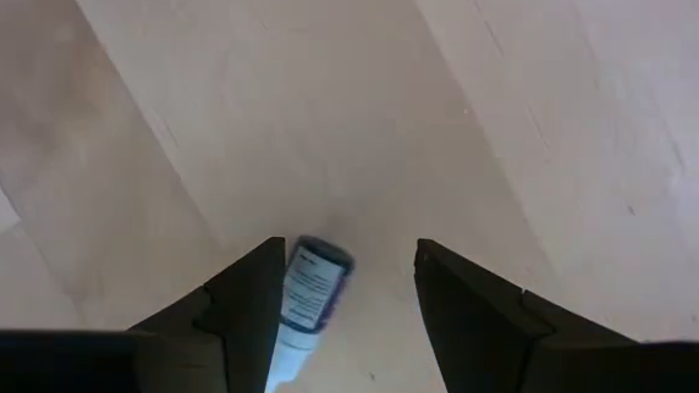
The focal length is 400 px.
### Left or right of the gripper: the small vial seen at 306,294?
Left, that's it.

